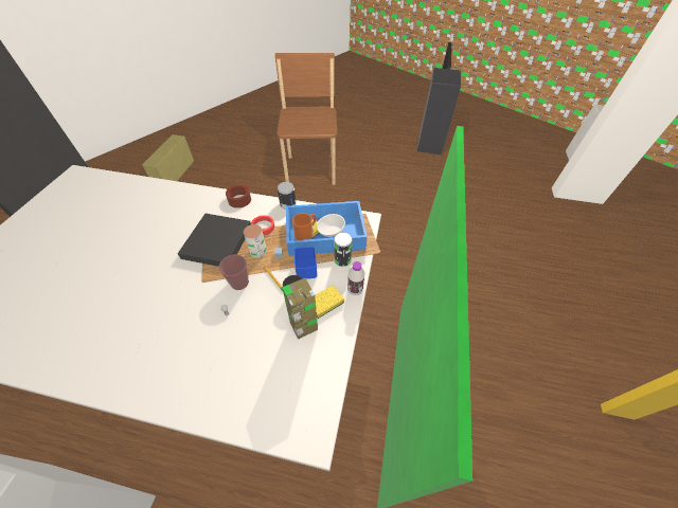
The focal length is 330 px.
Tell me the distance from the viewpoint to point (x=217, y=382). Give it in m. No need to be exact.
1.0
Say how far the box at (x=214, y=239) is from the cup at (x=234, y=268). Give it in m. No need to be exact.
0.2
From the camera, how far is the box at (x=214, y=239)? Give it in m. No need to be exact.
1.3
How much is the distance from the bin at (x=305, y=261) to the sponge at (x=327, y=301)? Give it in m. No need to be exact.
0.2
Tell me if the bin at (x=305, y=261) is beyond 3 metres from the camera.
Nope
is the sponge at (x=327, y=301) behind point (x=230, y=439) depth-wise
Yep
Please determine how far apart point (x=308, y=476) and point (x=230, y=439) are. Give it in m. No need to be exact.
0.8
